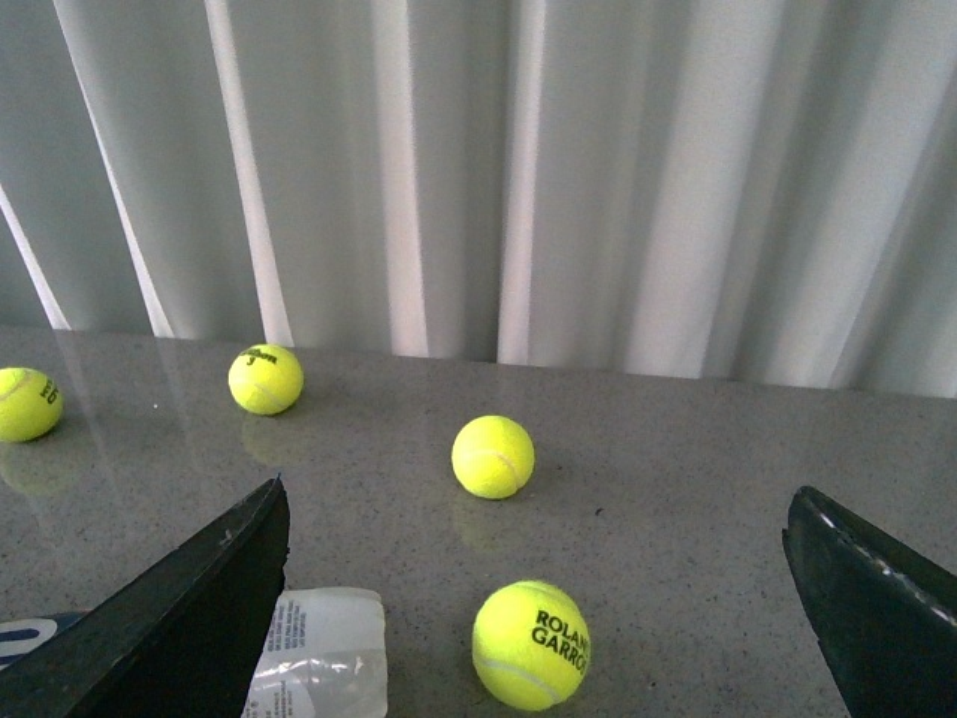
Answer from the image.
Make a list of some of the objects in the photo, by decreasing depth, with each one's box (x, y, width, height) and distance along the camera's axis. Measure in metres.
1. yellow tennis ball: [229, 344, 75, 70]; 0.551 m
2. yellow tennis ball: [0, 368, 63, 75]; 0.522 m
3. yellow tennis ball: [452, 416, 83, 84]; 0.459 m
4. yellow tennis ball: [473, 580, 119, 131]; 0.308 m

